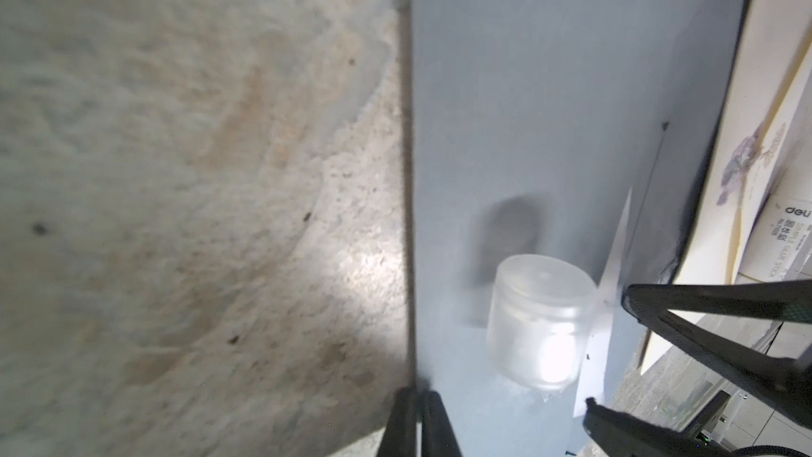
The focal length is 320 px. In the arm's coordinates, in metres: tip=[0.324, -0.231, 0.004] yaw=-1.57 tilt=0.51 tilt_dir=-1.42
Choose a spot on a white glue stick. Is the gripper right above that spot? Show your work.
White glue stick: pixel (773, 225)
Where the gripper would land: (406, 403)
Gap right in the picture ≈ 0.292 m
Gap up in the picture ≈ -0.004 m
Picture right, in the arm's axes = (cos(yaw), sin(yaw)) = (cos(-1.57), sin(-1.57)) = (0.001, -1.000)
Picture up, in the arm's axes = (-sin(yaw), cos(yaw)) = (1.000, 0.001)
Move = gap right × picture right + gap up × picture up = 0.292 × (0.001, -1.000) + (-0.004) × (1.000, 0.001) = (-0.004, -0.292) m
Target = tip + move = (0.324, -0.231) + (-0.004, -0.292) = (0.320, -0.523) m
Length of the move = √((-0.004)² + (-0.292)²) = 0.292 m
Lined up (within 0.02 m)? 0.292 ≥ 0.02, so no
